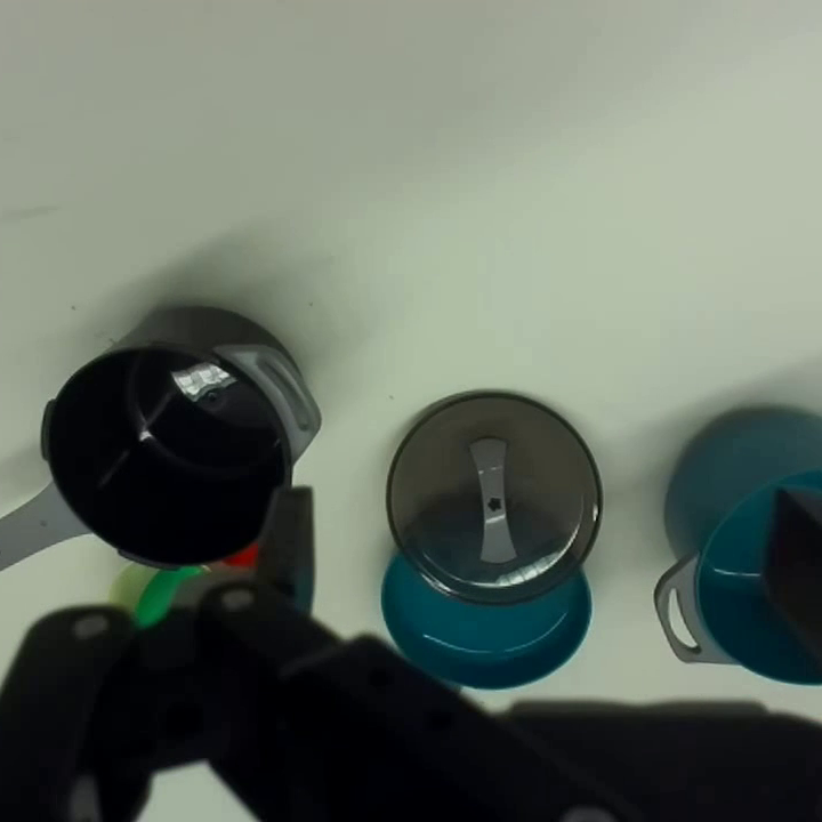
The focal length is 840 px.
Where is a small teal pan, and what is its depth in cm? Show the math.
Location: (488, 644)
Opposite edges: (383, 616), (585, 635)
Size in the image = √((585 - 383)² + (635 - 616)²) = 203 px
Real size ≈ 11.2 cm
Distance from the camera = focal length × real size / size in the image = 840 × 11.2 / 203 = 46.3 cm
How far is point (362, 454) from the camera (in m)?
0.46
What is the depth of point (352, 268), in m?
0.43
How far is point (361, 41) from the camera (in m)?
0.39
